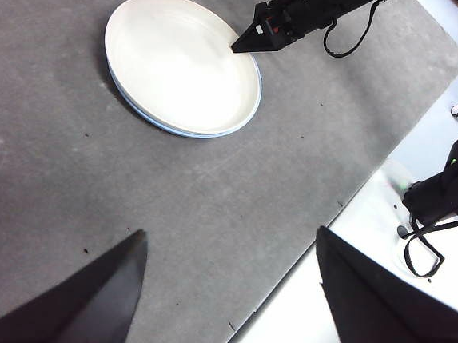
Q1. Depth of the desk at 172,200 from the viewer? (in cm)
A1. 39.6cm

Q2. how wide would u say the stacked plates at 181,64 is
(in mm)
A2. 215mm

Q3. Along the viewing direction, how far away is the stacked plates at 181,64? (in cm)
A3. 48.0cm

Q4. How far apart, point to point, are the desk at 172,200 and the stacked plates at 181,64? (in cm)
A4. 18.9cm

